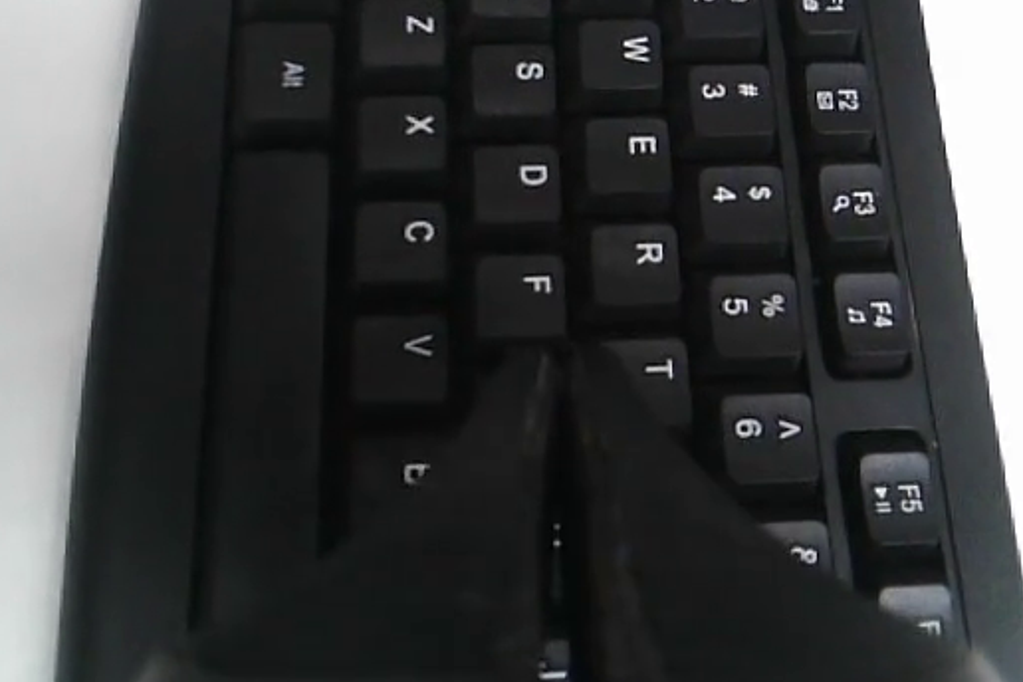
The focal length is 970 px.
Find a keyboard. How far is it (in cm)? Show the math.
Location: (512, 64)
Edge pixels: (103, 246), (957, 245)
Span in pixels = √((957 − 103)² + (246 − 245)²) = 854 px
Physical span ≈ 14.3 cm
Depth = focal length × physical span ÷ span in pixels = 970 × 14.3 ÷ 854 = 16.2 cm
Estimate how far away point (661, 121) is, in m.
0.167
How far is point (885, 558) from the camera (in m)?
0.148
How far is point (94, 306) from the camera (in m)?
0.164
